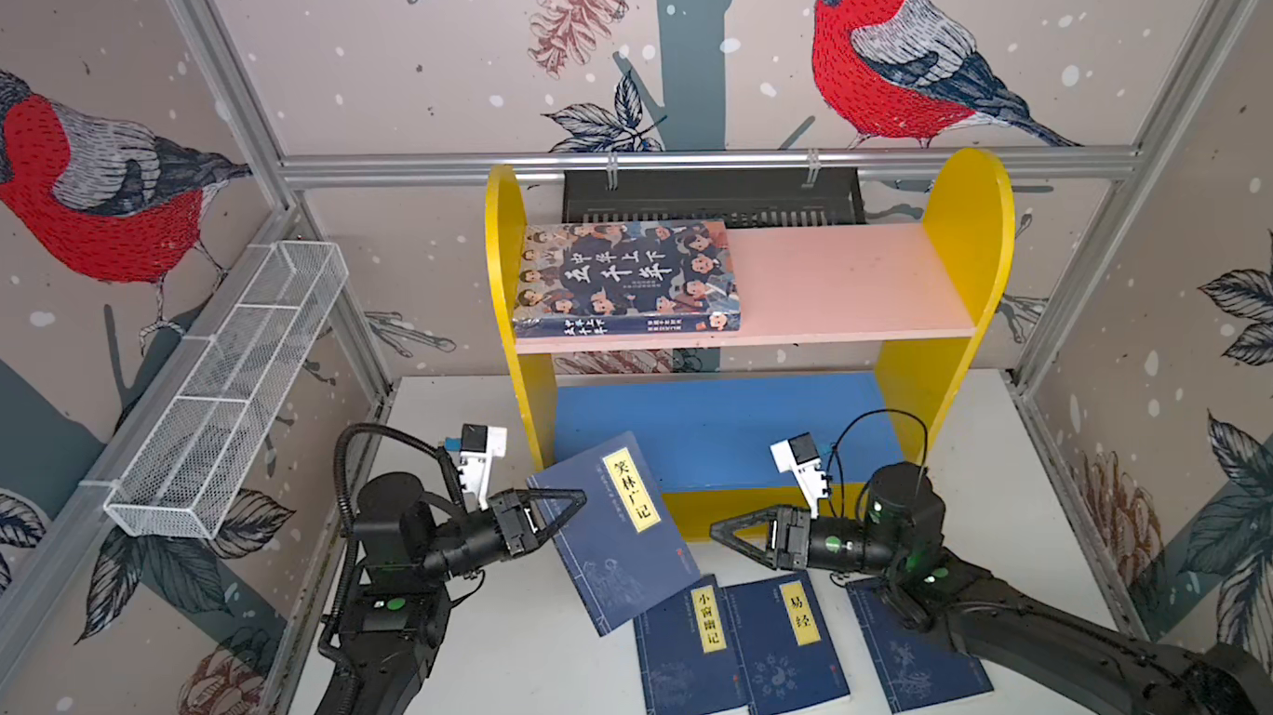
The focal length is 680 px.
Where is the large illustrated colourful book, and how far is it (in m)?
(596, 278), 0.729 m
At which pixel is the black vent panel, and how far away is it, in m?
(808, 201), 0.953 m
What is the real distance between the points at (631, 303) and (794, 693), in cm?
52.6
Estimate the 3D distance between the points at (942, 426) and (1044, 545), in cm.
31.9
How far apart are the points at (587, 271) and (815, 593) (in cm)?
53.6
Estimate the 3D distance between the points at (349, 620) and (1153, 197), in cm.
114.4
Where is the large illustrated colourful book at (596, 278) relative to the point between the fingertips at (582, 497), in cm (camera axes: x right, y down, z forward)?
1.5, -23.7, -0.8
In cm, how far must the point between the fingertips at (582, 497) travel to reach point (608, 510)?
3.2
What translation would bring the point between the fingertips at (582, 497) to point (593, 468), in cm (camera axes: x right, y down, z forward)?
1.0, -3.2, 0.8
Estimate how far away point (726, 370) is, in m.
1.25
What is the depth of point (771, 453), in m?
0.73
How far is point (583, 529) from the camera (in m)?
0.73
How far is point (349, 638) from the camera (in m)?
0.57
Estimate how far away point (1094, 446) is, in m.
1.06
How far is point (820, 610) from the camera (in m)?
0.93
